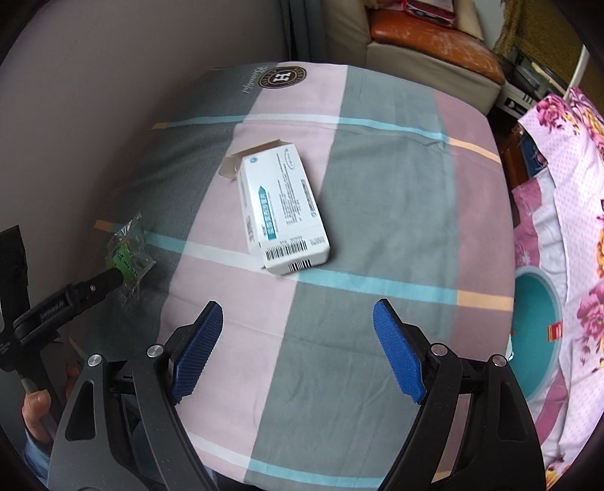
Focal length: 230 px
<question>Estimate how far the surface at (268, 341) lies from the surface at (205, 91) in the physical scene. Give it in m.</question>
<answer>0.433 m</answer>
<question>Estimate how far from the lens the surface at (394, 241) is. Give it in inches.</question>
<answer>8.4 in</answer>
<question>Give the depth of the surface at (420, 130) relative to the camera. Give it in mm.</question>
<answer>256 mm</answer>
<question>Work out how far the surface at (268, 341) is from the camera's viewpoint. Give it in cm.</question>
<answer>19.6 cm</answer>
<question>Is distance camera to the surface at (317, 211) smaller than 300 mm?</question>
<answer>yep</answer>
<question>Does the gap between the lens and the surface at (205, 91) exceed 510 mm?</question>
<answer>nope</answer>
